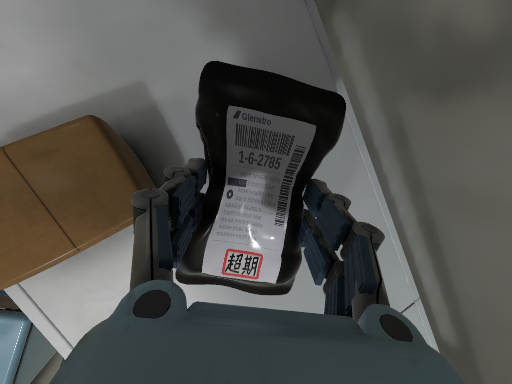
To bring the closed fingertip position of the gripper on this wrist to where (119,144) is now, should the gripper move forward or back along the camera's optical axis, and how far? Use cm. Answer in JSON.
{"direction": "forward", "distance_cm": 4.5}

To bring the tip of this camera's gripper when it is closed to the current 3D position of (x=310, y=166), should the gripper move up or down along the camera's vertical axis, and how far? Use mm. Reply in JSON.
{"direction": "up", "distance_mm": 29}

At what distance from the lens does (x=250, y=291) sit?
0.197 meters

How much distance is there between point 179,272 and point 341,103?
20.0 cm

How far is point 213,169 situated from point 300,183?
0.065 meters

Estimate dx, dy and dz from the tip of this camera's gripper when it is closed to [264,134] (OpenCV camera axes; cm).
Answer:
(0.7, -5.0, -1.0)

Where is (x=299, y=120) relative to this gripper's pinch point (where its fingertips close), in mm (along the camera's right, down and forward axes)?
(32, -61, -8)

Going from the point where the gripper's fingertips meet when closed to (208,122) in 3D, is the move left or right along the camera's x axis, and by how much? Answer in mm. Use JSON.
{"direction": "left", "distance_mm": 31}

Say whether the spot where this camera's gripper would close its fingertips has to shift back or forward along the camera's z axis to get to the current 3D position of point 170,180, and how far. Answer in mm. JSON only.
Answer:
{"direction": "back", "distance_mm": 39}

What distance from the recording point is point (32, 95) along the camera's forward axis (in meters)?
0.209

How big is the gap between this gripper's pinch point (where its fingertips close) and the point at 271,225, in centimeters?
2.0

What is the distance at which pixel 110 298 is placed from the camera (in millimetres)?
245

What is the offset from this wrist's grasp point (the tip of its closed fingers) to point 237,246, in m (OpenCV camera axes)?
(-0.014, 0.033, 0.009)

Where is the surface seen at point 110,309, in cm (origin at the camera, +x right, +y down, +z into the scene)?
(-18.1, 14.6, 24.6)

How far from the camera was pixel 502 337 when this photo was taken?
2.372 feet

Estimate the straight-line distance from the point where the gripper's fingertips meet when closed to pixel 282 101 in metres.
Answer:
0.081

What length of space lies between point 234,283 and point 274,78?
186 millimetres

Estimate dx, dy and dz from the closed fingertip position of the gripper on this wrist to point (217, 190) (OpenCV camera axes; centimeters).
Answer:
(-2.7, -1.1, -0.3)

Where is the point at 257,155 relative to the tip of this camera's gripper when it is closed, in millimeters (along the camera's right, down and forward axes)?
(2, -36, -8)

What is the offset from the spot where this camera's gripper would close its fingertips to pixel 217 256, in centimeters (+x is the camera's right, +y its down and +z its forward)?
(-3.0, 4.2, 1.0)
